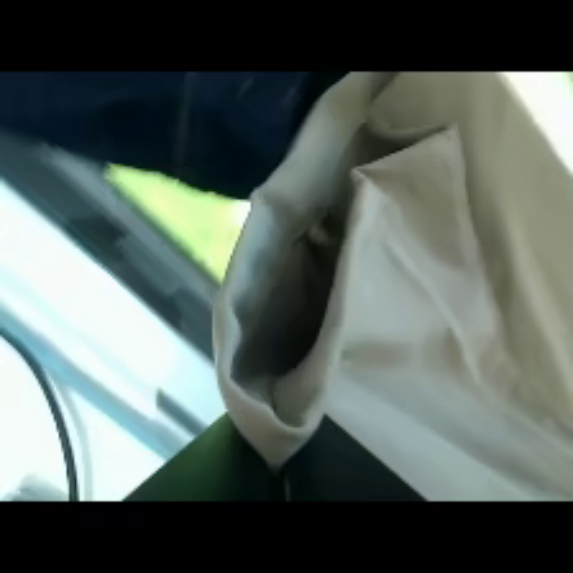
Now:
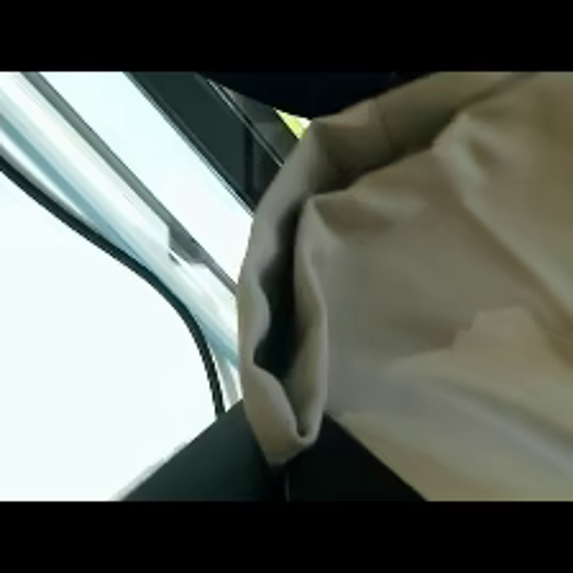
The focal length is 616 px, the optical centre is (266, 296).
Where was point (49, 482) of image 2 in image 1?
out of view
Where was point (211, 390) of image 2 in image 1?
[56, 420]
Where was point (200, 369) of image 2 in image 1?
[44, 402]
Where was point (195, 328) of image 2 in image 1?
[35, 363]
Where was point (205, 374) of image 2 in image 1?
[50, 406]
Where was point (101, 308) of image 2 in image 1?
out of view
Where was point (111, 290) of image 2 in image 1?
out of view
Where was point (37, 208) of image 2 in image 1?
out of view
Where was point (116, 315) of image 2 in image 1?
out of view
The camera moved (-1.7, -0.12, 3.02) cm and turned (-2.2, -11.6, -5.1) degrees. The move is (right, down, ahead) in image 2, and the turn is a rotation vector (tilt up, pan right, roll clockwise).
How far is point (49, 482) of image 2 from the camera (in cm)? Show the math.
Match in image 1: out of view, so can't triangulate
Depth by eye ≈ 28.2 cm
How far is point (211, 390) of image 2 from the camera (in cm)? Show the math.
Match in image 1: (56, 420)
Lens distortion: small
Without the rotation = (56, 420) rotated by (2.2, 11.6, 5.1) degrees = (180, 378)
Shift in x = 180 − 211 = -31 px
Pixels from centre = 180 − 266 = -86 px
Depth = (focal length × move right − pixels from centre × move ahead) ÷ shift = (616 × (-1.7) − (-86) × 3.02) ÷ (-31) = (-1047.2 − (-259.72)) ÷ (-31) = -787.48 ÷ (-31) = 25.4 cm
